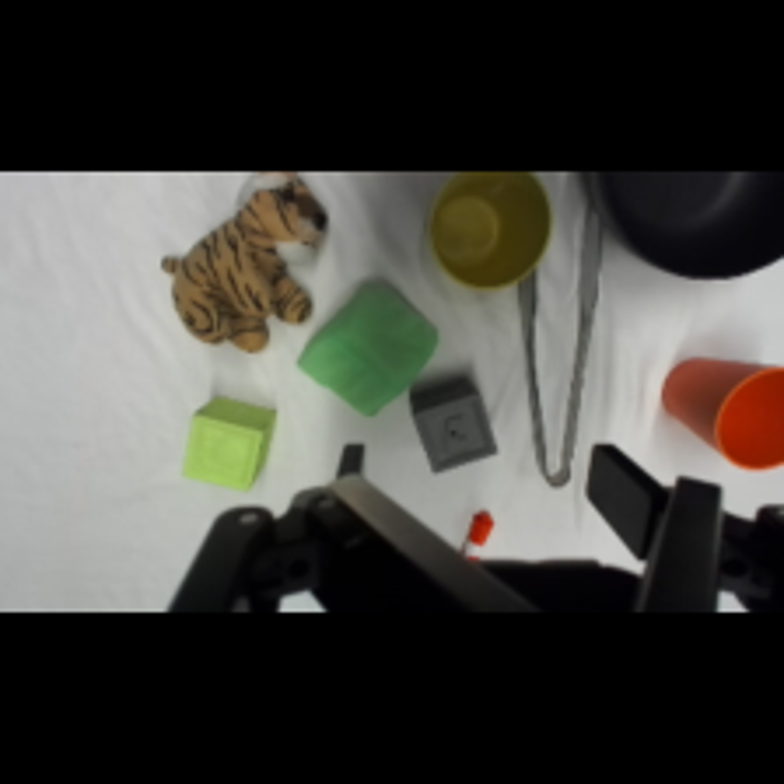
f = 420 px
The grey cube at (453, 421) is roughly 5.3 cm across.
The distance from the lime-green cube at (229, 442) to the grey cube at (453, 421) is 17.9 cm.
